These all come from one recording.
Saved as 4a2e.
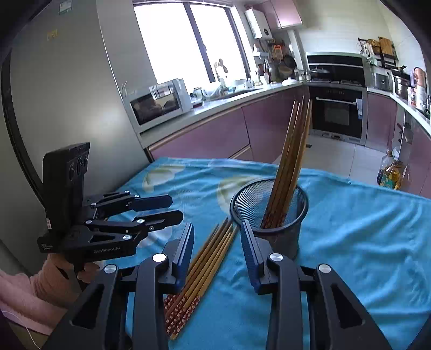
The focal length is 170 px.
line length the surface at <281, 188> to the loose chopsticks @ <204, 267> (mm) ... 163
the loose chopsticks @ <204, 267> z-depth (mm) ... 236
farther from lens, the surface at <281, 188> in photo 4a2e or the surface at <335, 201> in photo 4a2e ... surface at <335, 201> in photo 4a2e
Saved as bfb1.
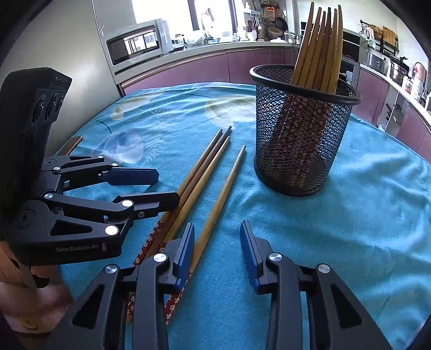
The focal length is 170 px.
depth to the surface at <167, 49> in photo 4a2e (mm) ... 1164
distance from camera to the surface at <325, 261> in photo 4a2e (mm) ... 180
